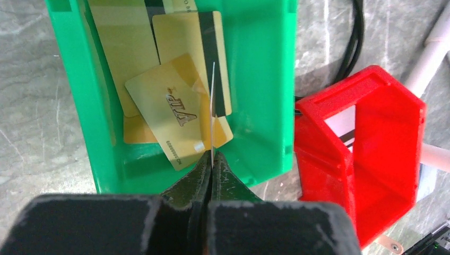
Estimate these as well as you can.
In the direction the gripper is pointing, would moving 8.8 cm leave the fingertips short of the card? (Y/N)
=> N.
Looking at this image, would you say the bin at 131,167 sits more than 4 cm from the gripper's fingertips in a direct line? (Y/N)
=> Y.
Sideways direction to move the gripper away from the card?
=> Right.
Is the bin at 131,167 located up or down from the card, as seen in the picture?
=> Down.
